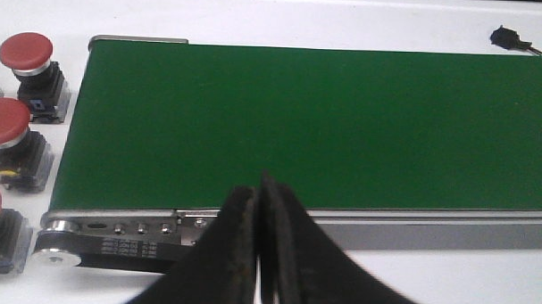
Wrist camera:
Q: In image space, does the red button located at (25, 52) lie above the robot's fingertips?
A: Yes.
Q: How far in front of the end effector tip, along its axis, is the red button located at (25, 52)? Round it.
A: The red button located at (25, 52) is 24 cm ahead.
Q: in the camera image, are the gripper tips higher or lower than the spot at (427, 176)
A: In the camera image, the gripper tips appear lower than the spot at (427, 176).
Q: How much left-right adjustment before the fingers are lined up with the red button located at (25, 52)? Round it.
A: 17 cm left, approximately.
